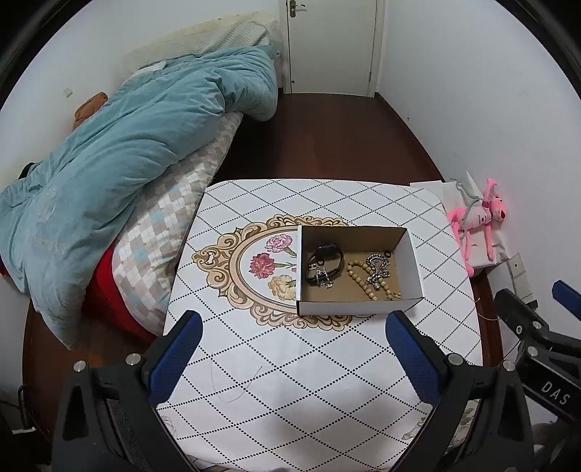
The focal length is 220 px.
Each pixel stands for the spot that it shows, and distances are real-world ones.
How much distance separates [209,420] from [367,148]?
1525 millimetres

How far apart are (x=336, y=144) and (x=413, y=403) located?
4.637ft

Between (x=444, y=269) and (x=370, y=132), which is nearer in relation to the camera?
(x=444, y=269)

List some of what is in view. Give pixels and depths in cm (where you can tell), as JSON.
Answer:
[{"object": "teal duvet", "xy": [127, 153], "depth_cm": 33.2}, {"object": "white diamond-pattern cloth", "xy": [309, 381], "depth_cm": 27.6}, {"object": "open cardboard box", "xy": [354, 307], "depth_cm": 28.5}, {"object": "silver chain", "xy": [377, 268]}, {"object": "pink plush toy", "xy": [476, 217], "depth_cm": 64.4}, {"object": "closed door", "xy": [330, 43]}]

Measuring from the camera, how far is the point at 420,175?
1170 millimetres

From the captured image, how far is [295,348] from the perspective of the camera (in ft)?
0.992

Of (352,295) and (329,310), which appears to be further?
(352,295)

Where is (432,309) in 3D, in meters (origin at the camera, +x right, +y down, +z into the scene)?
(0.242, 0.107, 0.320)

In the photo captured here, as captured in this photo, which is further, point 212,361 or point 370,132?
point 370,132

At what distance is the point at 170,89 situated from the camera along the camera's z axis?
1.517ft

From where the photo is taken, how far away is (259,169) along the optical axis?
1198 mm

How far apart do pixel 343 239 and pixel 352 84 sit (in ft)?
7.157

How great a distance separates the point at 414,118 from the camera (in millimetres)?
1220

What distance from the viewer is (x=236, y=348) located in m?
0.303

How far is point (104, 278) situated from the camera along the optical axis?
318mm

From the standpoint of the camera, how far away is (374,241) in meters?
0.355

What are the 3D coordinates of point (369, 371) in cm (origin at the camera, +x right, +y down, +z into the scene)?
(11.2, 18.3, 27.7)

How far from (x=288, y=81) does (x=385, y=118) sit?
0.989 m
